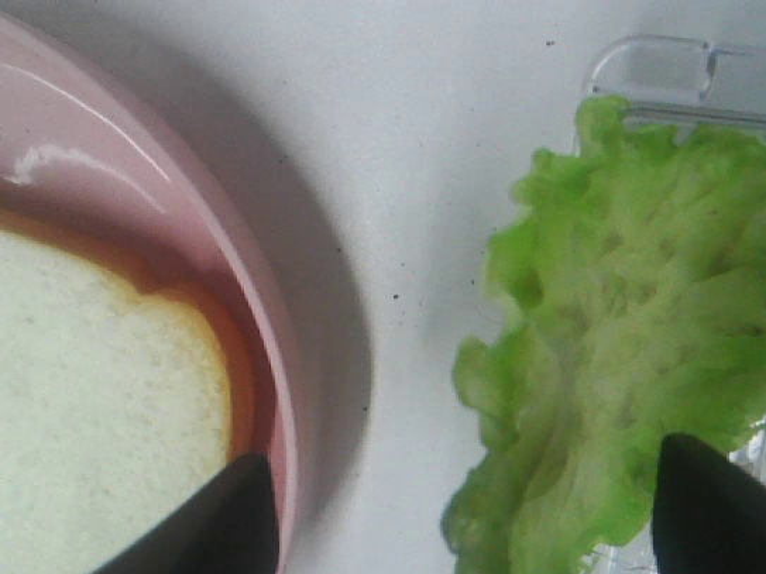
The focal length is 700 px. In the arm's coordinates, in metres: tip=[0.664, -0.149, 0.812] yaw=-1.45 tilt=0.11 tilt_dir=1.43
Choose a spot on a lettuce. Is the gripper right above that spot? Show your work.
Lettuce: pixel (594, 260)
Going straight down, the gripper lands at: (475, 345)
Gap right in the image ≈ 0.024 m
Gap up in the image ≈ 0.034 m
Image right, in the arm's axes = (cos(yaw), sin(yaw)) = (cos(-1.45), sin(-1.45)) = (0.121, -0.993)
Image up, in the arm's axes = (-sin(yaw), cos(yaw)) = (0.993, 0.121)
Move = gap right × image right + gap up × image up = 0.024 × (0.121, -0.993) + 0.034 × (0.993, 0.121) = (0.037, -0.020) m
New position = tip + move = (0.664, -0.149) + (0.037, -0.020) = (0.701, -0.169) m
Distance to move = √(0.037² + (-0.020)²) = 0.042 m
Lined up (within 0.02 m)? 0.042 ≥ 0.02, so no
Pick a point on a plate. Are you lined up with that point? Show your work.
Plate: pixel (92, 162)
Going straight down, the gripper lands at: (475, 345)
Gap right in the image ≈ -0.097 m
Gap up in the image ≈ 0.044 m
Image right, in the arm's axes = (cos(yaw), sin(yaw)) = (cos(-1.45), sin(-1.45)) = (0.121, -0.993)
Image up, in the arm's axes = (-sin(yaw), cos(yaw)) = (0.993, 0.121)
Move = gap right × image right + gap up × image up = -0.097 × (0.121, -0.993) + 0.044 × (0.993, 0.121) = (0.032, 0.102) m
New position = tip + move = (0.664, -0.149) + (0.032, 0.102) = (0.696, -0.047) m
Distance to move = √(0.032² + 0.102²) = 0.107 m
Lined up (within 0.02 m)? 0.107 ≥ 0.02, so no
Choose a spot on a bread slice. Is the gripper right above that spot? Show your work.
Bread slice: pixel (127, 394)
Going straight down, the gripper lands at: (475, 345)
Gap right in the image ≈ -0.083 m
Gap up in the image ≈ -0.008 m
Image right, in the arm's axes = (cos(yaw), sin(yaw)) = (cos(-1.45), sin(-1.45)) = (0.121, -0.993)
Image up, in the arm's axes = (-sin(yaw), cos(yaw)) = (0.993, 0.121)
Move = gap right × image right + gap up × image up = -0.083 × (0.121, -0.993) + (-0.008) × (0.993, 0.121) = (-0.018, 0.081) m
New position = tip + move = (0.664, -0.149) + (-0.018, 0.081) = (0.646, -0.068) m
Distance to move = √((-0.018)² + 0.081²) = 0.083 m
Lined up (within 0.02 m)? 0.083 ≥ 0.02, so no
